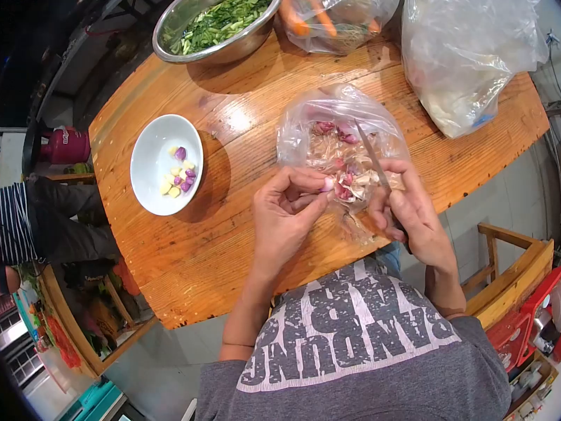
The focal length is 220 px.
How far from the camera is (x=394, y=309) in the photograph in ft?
0.639

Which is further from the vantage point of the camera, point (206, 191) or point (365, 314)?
point (206, 191)

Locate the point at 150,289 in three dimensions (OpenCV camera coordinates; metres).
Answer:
(-0.292, 0.172, 0.393)

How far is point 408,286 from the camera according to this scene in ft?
0.717

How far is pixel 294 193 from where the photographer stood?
25.9cm

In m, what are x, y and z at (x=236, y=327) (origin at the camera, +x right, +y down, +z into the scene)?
(-0.072, 0.181, 0.296)

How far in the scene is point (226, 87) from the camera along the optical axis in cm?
31.5

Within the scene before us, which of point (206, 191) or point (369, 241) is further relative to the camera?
point (206, 191)

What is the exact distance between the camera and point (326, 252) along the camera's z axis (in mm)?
326

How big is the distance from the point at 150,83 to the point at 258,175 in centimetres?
34.0

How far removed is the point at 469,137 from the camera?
0.253m

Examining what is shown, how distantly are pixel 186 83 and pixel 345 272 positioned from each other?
1.411 ft

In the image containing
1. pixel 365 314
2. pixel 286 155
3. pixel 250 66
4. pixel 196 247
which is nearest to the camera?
pixel 365 314

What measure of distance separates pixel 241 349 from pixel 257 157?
0.968 feet

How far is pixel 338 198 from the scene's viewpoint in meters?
0.284

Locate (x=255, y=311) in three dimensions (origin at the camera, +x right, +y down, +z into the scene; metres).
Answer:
(-0.037, 0.141, 0.276)

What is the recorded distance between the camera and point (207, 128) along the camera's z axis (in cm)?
33.1

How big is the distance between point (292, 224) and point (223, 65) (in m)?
0.300

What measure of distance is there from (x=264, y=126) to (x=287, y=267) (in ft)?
0.735

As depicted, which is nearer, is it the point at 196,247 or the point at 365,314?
the point at 365,314

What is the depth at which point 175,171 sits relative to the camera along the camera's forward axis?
1.067ft

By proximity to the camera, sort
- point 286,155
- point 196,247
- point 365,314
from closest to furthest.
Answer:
point 365,314 < point 286,155 < point 196,247

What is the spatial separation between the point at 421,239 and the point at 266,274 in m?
0.170
